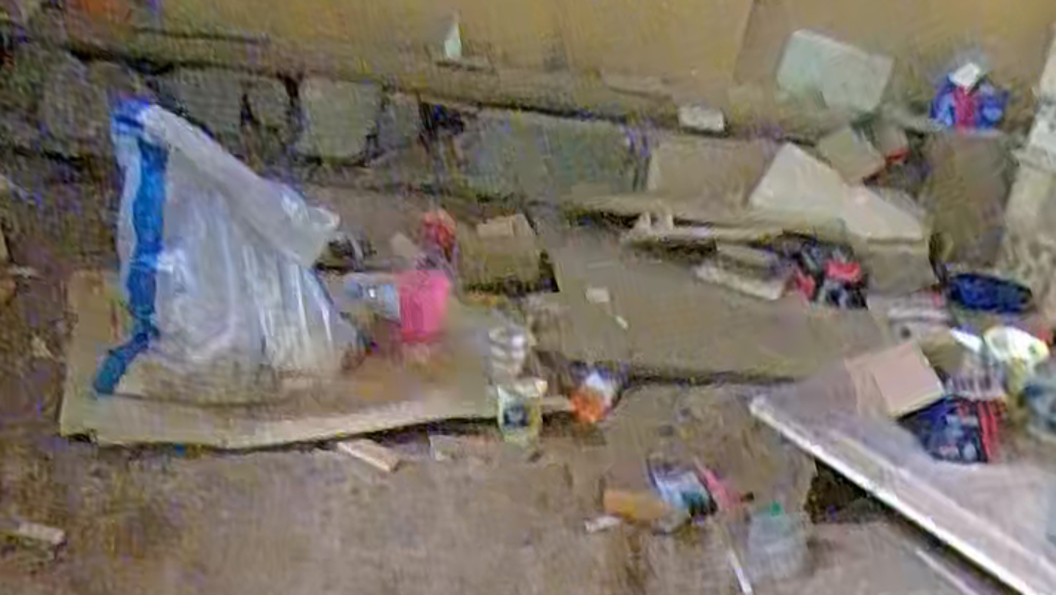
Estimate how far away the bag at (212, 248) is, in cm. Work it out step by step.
Edges: (139, 100), (139, 391)
Physical span ~ 38.9 cm
Apparent span = 391 - 100 = 291 px
Focal length ~ 1080 px
Depth = focal length * physical span / apparent span = 1080 * 38.9 / 291 = 144.4 cm
